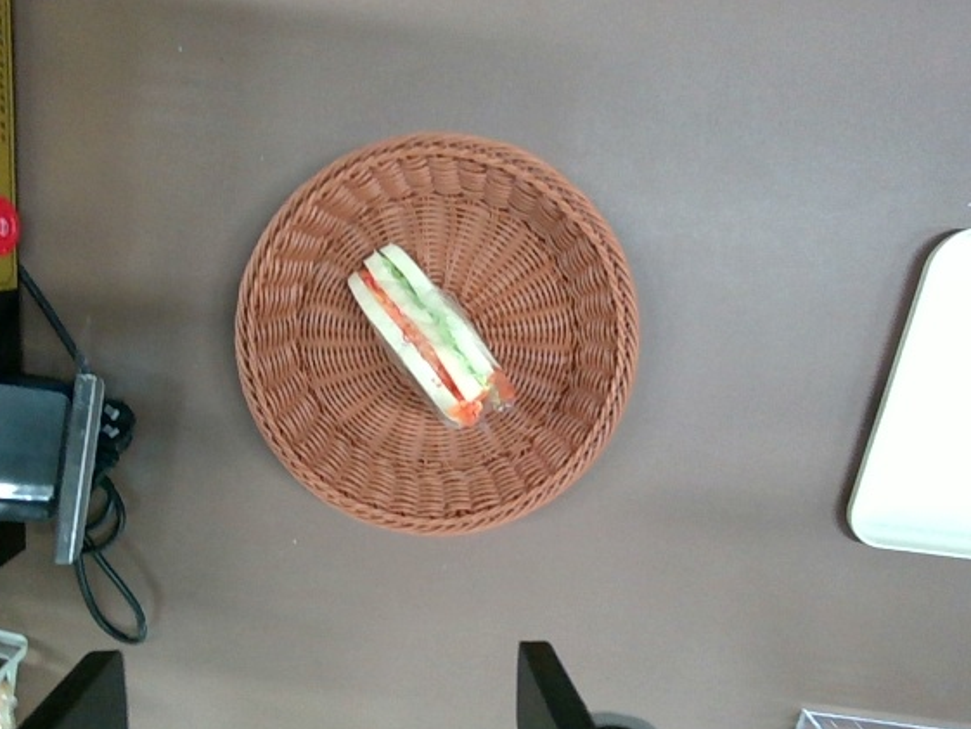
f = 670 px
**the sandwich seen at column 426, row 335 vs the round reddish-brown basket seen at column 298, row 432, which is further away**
The round reddish-brown basket.

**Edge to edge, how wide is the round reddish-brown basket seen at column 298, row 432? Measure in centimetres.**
Approximately 29.3 cm.

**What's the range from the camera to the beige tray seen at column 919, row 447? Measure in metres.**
Approximately 0.553 m.

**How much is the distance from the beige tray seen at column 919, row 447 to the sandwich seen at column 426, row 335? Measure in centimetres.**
Approximately 43.1 cm.

